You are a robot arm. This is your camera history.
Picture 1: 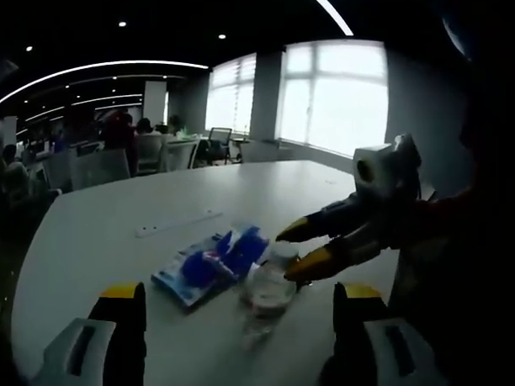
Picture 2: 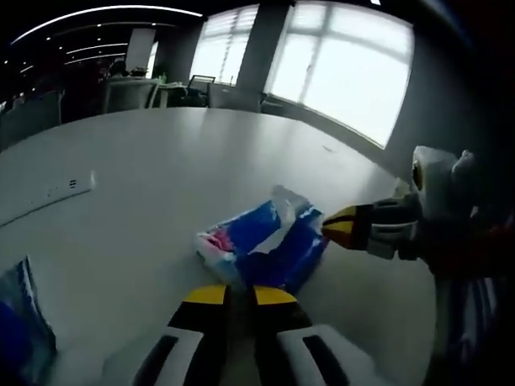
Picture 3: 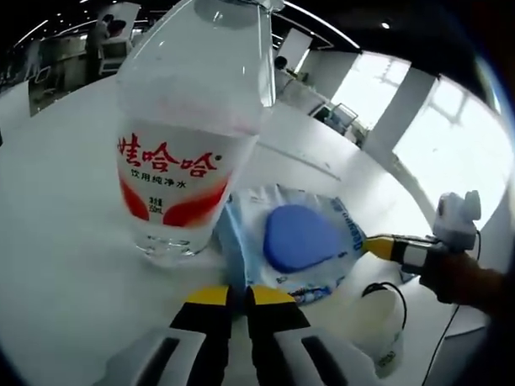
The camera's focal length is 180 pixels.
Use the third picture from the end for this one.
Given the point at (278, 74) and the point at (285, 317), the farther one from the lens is the point at (278, 74).
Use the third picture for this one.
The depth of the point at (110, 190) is 0.14 m.
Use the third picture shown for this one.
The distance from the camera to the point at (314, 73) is 3.92 m.
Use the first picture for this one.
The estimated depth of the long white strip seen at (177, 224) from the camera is 0.50 m.
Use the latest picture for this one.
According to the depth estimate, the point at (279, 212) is 0.19 m from the camera.
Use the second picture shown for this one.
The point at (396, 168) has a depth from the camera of 1.31 m.
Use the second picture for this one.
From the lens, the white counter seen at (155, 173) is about 0.25 m away.
